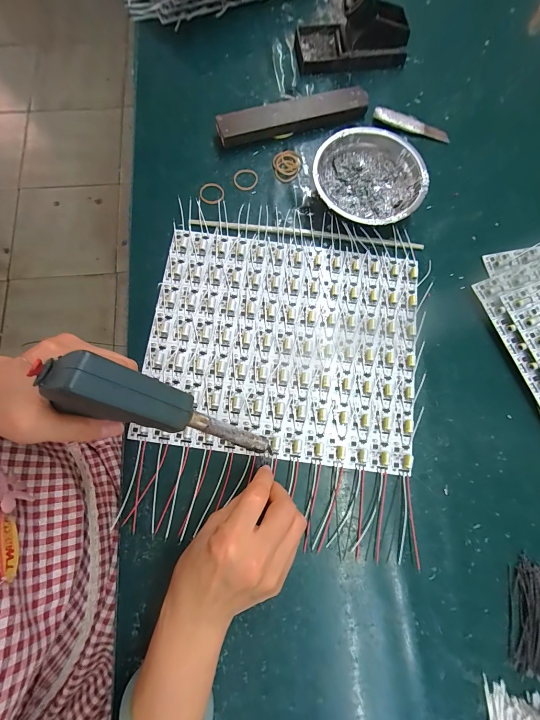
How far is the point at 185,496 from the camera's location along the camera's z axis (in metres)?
0.29

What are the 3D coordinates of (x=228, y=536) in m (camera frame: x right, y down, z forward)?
(-0.030, 0.127, 0.212)

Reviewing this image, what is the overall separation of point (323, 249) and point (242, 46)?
339 mm

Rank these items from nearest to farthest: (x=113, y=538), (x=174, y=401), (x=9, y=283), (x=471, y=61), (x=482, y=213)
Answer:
(x=174, y=401), (x=113, y=538), (x=482, y=213), (x=471, y=61), (x=9, y=283)

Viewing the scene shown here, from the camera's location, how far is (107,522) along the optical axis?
319 millimetres

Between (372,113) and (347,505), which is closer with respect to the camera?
(347,505)

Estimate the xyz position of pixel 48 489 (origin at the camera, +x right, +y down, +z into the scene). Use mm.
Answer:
(-189, 111, 251)

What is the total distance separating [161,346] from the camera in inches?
12.68

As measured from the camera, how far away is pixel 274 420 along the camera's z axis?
0.31m

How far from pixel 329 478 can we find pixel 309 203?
0.32 m

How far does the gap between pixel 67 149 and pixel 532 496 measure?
2002mm

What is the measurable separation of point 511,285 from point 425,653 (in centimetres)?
37.4

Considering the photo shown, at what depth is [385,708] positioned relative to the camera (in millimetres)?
257

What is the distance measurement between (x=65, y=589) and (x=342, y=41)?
696 mm

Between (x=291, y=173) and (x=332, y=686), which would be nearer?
(x=332, y=686)

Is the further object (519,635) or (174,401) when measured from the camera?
(519,635)

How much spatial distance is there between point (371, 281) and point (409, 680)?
383mm

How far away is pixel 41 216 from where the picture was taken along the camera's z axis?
3.964 ft

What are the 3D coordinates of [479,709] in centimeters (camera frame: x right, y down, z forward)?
(18.2, 30.4, 25.6)

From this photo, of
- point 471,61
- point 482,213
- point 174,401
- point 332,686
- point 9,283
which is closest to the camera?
point 174,401

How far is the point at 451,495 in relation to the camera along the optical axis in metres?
0.30

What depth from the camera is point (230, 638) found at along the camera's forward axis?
265 mm

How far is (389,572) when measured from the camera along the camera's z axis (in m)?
0.28
